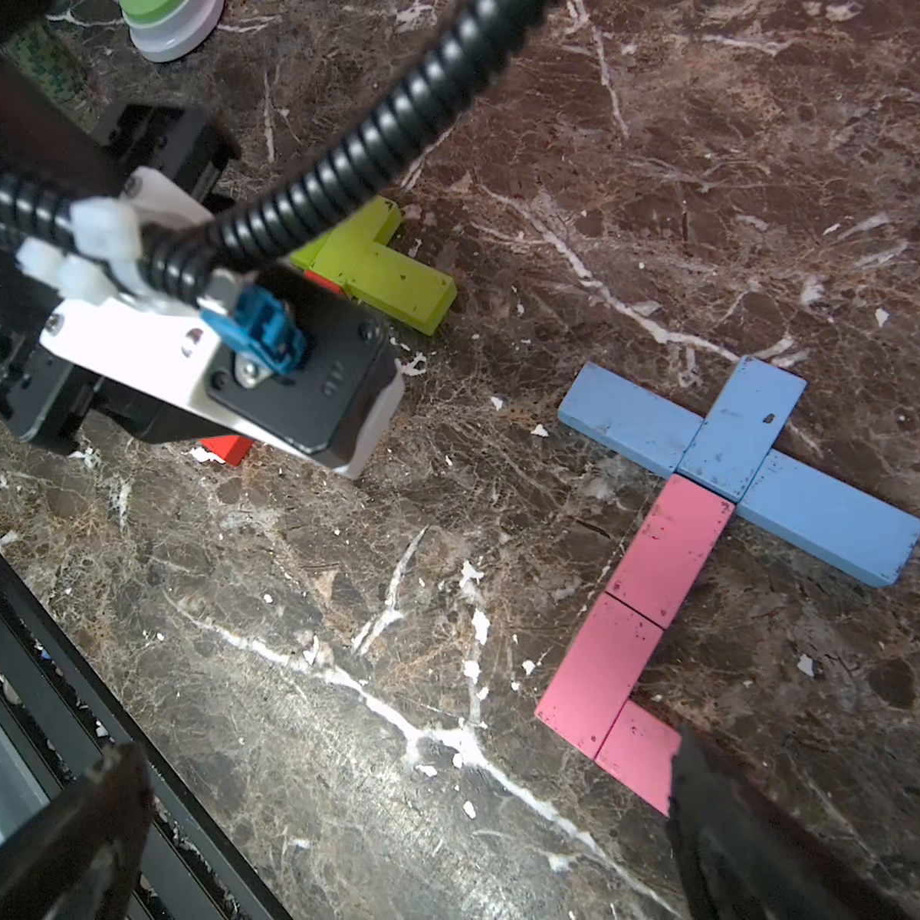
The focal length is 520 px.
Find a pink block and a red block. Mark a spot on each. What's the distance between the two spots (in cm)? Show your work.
Pink block: pixel (685, 522), depth ≈ 23.2 cm
Red block: pixel (639, 749), depth ≈ 21.5 cm
Difference in the image plane ≈ 9.1 cm
Depth difference = 23.2 - 21.5 = 1.7 cm
Distance = sqrt(difference in the image plane^2 + depth difference^2) = sqrt(9.1^2 + 1.7^2) = 9.3 cm
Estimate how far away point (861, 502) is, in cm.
21.6
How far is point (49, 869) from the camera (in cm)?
6.8
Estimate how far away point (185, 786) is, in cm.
27.9
